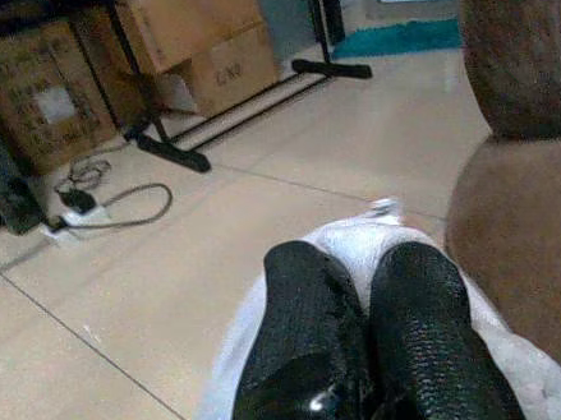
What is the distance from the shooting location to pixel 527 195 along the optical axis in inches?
13.33

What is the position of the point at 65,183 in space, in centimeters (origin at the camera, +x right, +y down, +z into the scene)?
(-61.7, -7.7, 154.1)

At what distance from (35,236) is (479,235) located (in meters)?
1.222

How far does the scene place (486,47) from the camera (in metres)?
0.380

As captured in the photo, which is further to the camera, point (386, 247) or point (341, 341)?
point (386, 247)

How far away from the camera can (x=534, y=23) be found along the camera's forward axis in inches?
13.72

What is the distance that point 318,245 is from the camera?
97 mm

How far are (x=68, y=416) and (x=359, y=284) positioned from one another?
0.852 metres

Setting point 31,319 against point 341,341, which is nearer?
point 341,341

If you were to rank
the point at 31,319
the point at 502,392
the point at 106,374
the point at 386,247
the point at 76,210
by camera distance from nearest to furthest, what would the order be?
the point at 502,392 < the point at 386,247 < the point at 106,374 < the point at 31,319 < the point at 76,210

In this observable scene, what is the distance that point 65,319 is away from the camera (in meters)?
1.002

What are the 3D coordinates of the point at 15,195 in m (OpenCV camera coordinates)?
(-0.658, -0.035, 1.340)

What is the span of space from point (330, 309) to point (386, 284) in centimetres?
1.2

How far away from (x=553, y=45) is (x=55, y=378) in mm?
867

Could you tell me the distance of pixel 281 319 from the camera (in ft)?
0.224

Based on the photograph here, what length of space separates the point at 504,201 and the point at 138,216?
103.6 cm

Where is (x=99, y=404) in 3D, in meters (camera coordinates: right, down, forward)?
(-0.276, 0.297, 0.812)

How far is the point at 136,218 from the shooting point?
1.260 metres

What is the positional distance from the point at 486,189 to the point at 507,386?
0.340 m

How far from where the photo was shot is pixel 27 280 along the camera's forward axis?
1158 millimetres

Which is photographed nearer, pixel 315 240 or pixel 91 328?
pixel 315 240

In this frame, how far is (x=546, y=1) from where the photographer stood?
33.9 cm

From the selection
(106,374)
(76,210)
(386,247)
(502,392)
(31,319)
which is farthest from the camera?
(76,210)
